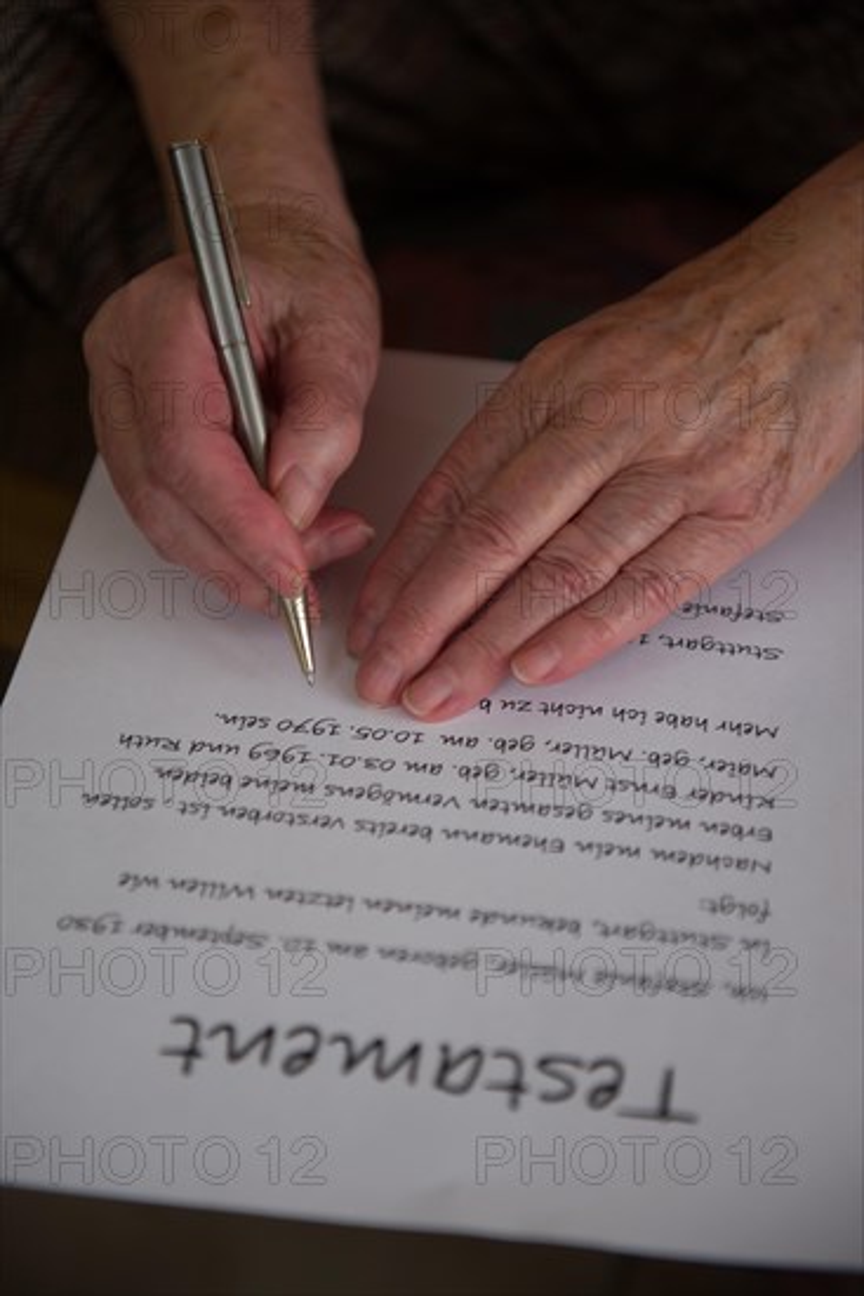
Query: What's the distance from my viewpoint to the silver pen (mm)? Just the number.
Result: 455
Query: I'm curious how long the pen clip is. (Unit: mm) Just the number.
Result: 38
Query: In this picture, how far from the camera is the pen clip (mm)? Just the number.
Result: 452
